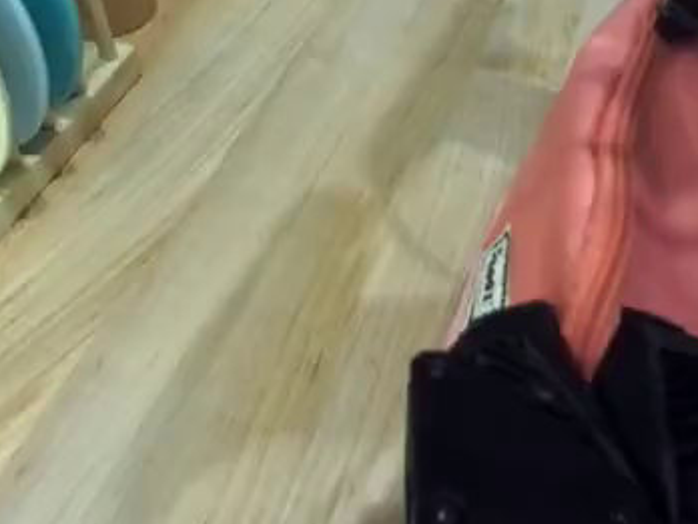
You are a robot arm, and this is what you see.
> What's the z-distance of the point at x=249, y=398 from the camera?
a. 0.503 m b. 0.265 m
b
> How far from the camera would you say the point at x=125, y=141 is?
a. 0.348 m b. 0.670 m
a
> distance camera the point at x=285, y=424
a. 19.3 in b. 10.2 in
b
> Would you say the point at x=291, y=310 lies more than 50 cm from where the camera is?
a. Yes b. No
b
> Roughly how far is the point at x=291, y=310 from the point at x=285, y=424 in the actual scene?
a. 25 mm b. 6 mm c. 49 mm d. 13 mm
c
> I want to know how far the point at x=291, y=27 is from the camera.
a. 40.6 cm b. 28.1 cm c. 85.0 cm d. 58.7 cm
a
